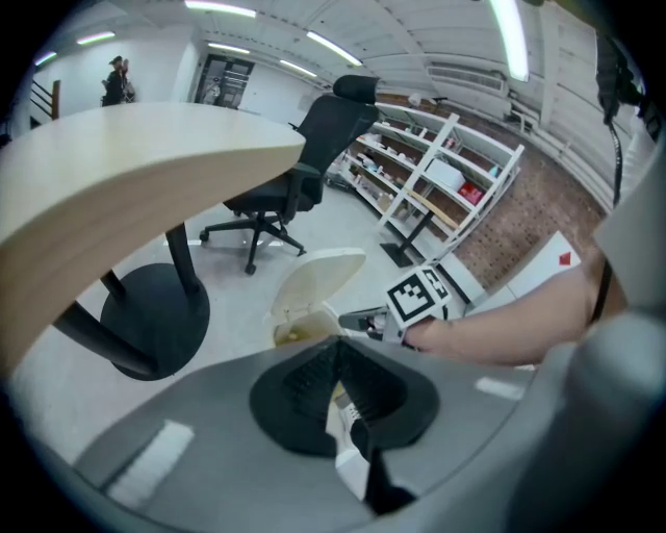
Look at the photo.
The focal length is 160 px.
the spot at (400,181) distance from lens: 210.7 cm.
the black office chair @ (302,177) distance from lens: 52.1 cm.
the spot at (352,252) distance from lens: 23.9 cm.
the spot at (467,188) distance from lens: 145.7 cm.
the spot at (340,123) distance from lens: 60.8 cm.
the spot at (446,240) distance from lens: 156.1 cm.
